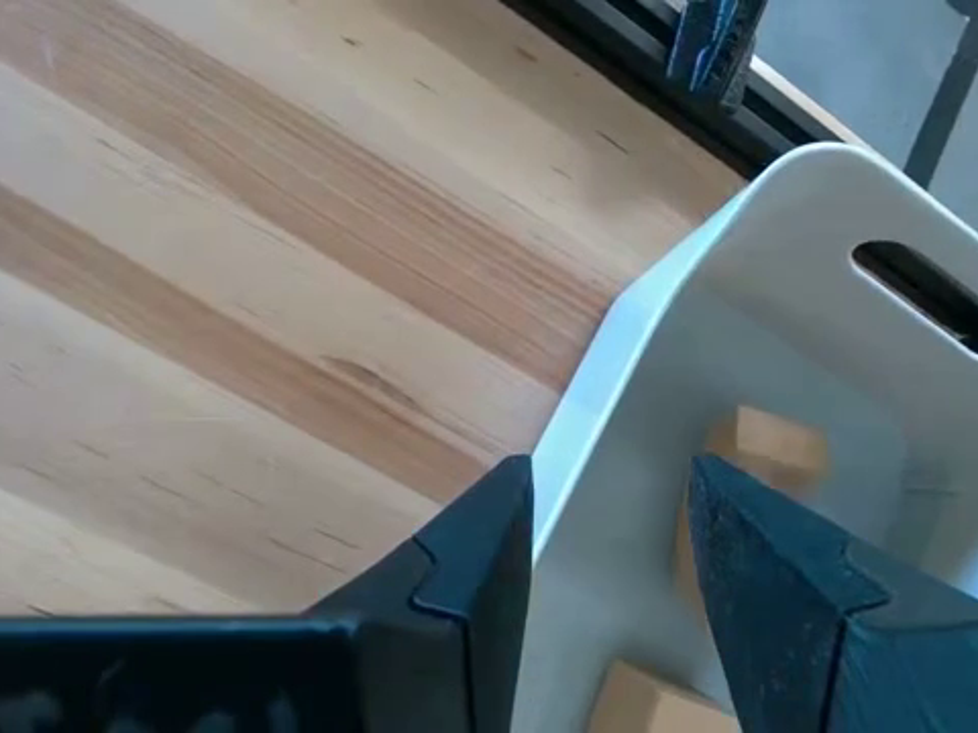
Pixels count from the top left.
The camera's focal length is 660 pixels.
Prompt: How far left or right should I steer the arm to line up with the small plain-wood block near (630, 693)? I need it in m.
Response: Looks like 0.011 m right.

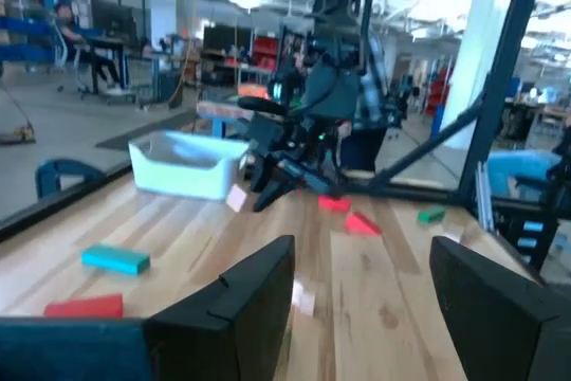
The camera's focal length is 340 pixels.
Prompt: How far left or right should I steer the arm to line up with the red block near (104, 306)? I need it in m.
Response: Looks like 0.237 m left.

